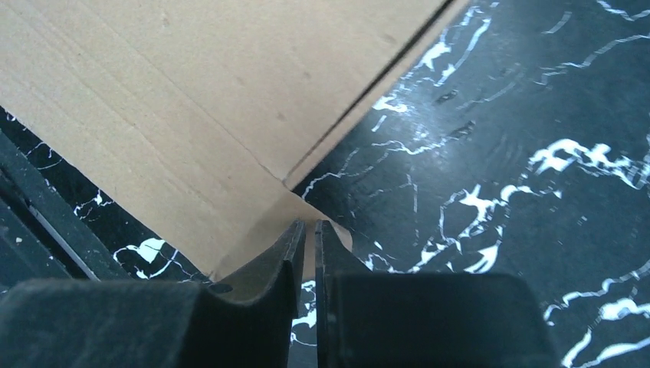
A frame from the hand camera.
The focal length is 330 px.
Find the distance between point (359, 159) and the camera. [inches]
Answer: about 7.8 inches
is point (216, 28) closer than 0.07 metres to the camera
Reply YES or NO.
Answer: NO
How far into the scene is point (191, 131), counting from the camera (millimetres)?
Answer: about 138 millimetres
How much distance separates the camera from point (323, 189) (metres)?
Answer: about 0.203 metres
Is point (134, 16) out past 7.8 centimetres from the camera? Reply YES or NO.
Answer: YES
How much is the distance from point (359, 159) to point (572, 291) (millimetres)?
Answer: about 156 millimetres
